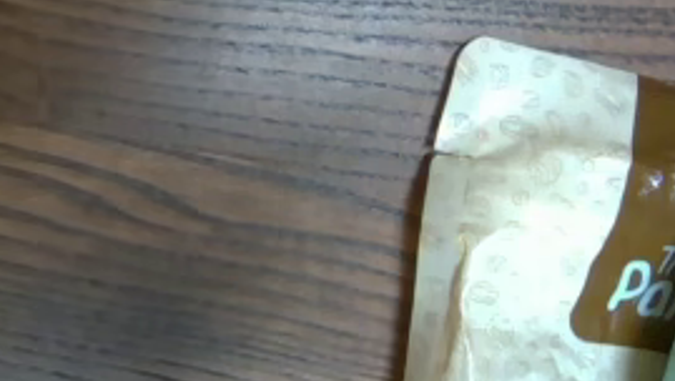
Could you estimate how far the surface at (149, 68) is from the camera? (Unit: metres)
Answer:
About 0.183 metres.
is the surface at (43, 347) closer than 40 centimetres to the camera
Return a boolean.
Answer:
True
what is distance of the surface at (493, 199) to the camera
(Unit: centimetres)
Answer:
About 19.9 centimetres.
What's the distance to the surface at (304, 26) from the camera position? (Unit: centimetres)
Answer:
About 18.8 centimetres.
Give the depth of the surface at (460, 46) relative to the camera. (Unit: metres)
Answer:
About 0.197 metres.
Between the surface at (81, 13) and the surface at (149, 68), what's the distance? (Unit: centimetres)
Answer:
About 1.9 centimetres.
